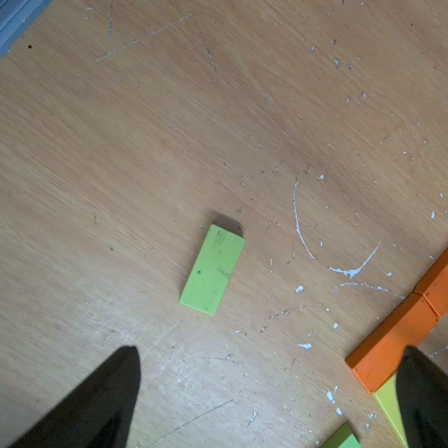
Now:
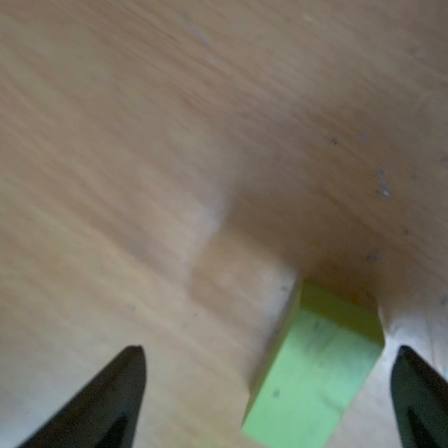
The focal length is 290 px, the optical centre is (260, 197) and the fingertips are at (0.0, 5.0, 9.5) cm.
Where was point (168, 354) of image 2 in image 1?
[131, 277]
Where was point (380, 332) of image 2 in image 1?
[243, 238]
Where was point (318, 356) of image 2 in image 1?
[218, 247]
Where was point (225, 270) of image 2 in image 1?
[172, 220]
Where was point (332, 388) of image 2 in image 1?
[224, 264]
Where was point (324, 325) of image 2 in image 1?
[221, 231]
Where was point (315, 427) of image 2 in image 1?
[217, 288]
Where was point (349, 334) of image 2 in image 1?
[232, 234]
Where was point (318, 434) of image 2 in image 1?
[218, 292]
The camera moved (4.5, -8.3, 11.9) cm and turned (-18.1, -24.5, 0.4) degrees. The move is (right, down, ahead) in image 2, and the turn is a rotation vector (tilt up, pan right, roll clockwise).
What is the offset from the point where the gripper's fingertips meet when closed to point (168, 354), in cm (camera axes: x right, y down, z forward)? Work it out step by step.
Same point in image 1: (131, 277)
Lens distortion: small
With the camera's turn undone = (131, 277) rotated by (18.1, 24.5, -0.4) degrees = (266, 180)
Parallax in y = 180 − 354 = -174 px
Pixels from centre = 180 − 197 = -17 px
Depth = (focal length × move down − pixels from centre × move ahead) ÷ parallax = (290 × (-8.3) − (-17) × 11.9) ÷ (-174) = (-2407 − (-202.3)) ÷ (-174) = -2204.7 ÷ (-174) = 12.7 cm
Right of the camera ≈ -4.1 cm
Down from the camera ≈ 6.5 cm
From the fingertips = (right, down, depth) − fingertips = (-4.1, 6.5, 12.7) − (0.0, 5.0, 9.5) = (-4.1, 1.5, 3.2) cm
Between the fingers? no
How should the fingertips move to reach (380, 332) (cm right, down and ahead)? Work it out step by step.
Same point in image 1: (243, 238)
Lens distortion: small
With the camera's turn undone = (243, 238) rotated by (18.1, 24.5, -0.4) degrees = (374, 143)
Parallax in y = 143 − 332 = -189 px
Pixels from centre = 143 − 197 = -54 px
Depth = (focal length × move down − pixels from centre × move ahead) ÷ parallax = (290 × (-8.3) − (-54) × 11.9) ÷ (-189) = (-2407 − (-642.6)) ÷ (-189) = -1764.4 ÷ (-189) = 9.3 cm
Right of the camera ≈ 3.9 cm
Down from the camera ≈ 4.1 cm
From the fingertips = (right, down, depth) − fingertips = (3.9, 4.1, 9.3) − (0.0, 5.0, 9.5) = (3.9, -0.9, -0.2) cm
Between the fingers? maybe
